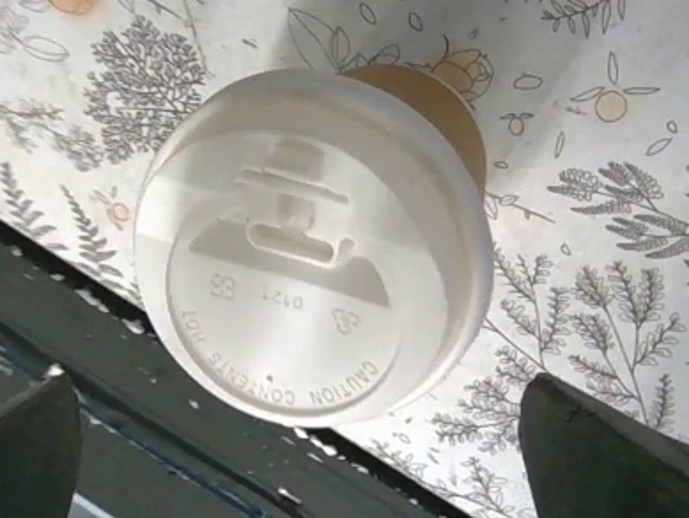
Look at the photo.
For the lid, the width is 0.081 m.
